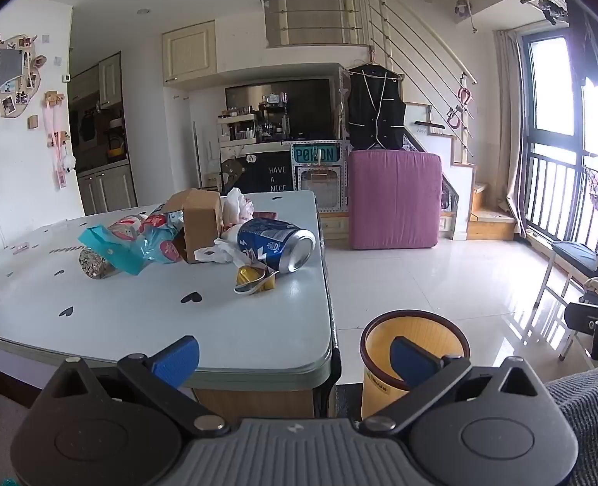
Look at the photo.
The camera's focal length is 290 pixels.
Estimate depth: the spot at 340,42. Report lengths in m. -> 1.85
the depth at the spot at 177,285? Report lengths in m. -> 0.36
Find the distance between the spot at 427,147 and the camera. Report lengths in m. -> 2.09
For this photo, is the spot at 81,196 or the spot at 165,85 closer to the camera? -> spot at 165,85
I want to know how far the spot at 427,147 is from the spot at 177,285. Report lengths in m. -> 2.26
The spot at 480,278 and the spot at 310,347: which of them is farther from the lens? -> spot at 480,278
